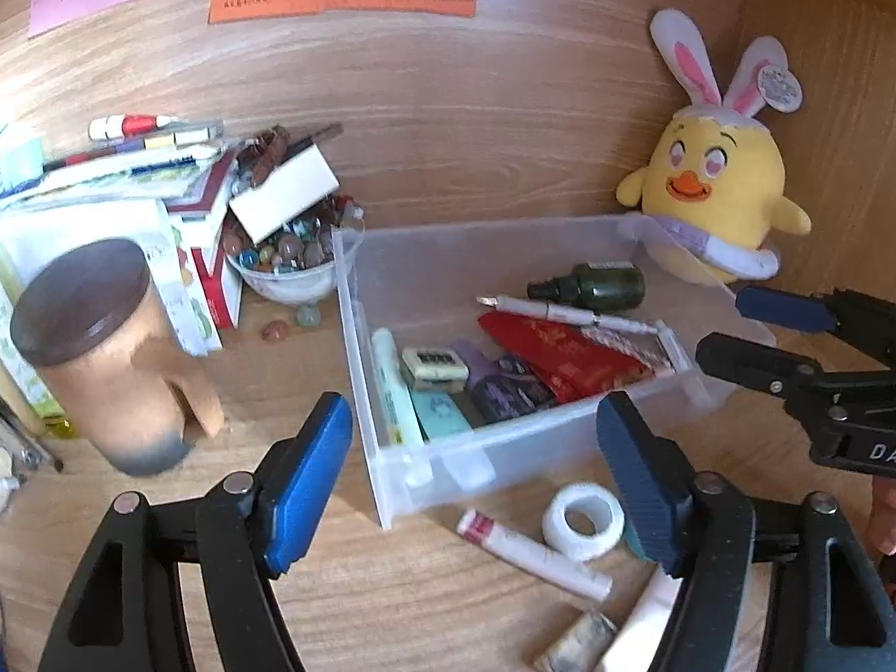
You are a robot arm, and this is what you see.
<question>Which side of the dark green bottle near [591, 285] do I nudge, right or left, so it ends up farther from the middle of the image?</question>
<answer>left</answer>
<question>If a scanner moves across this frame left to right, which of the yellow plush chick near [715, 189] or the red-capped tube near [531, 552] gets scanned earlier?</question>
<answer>the red-capped tube</answer>
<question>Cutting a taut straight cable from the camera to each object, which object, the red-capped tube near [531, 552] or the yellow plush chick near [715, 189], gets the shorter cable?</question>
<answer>the red-capped tube</answer>
